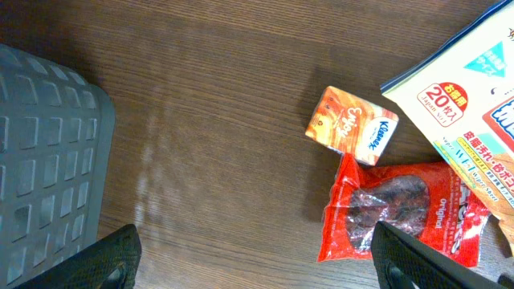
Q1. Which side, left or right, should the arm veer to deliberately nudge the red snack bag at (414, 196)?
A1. Right

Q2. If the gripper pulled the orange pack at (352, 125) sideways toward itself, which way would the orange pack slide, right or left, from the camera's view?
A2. Left

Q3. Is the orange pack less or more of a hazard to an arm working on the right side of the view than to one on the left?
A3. More

